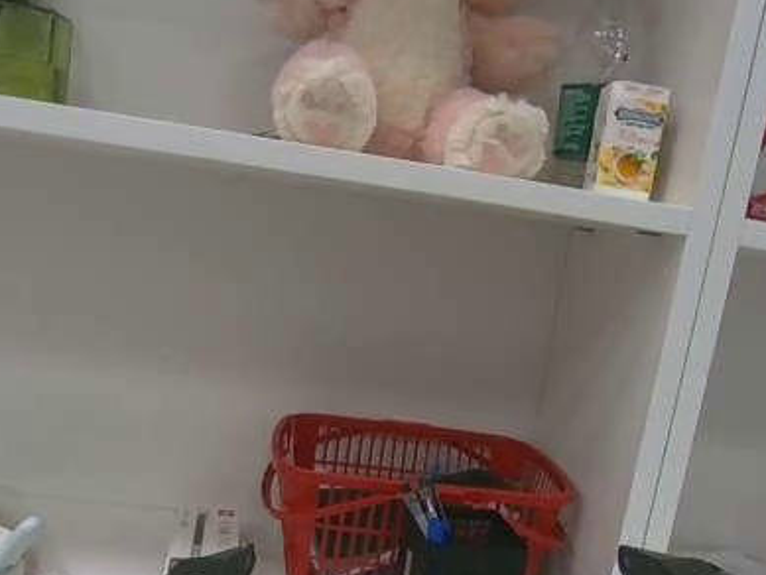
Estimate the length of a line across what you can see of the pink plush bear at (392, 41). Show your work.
Physical size ≈ 20.4 cm
Edge pixels: (298, 41), (558, 41)
Size in pixels = 558 - 298 = 260 px
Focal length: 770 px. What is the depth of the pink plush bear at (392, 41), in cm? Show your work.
Depth = focal length · physical size / size in pixels = 770 · 20.4 / 260 = 60.4 cm
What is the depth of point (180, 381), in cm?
73.5
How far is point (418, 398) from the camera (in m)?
0.765
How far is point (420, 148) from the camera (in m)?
0.581
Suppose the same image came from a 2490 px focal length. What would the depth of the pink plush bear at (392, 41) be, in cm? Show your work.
Depth = focal length · physical size / size in pixels = 2490 · 20.4 / 260 = 195.4 cm
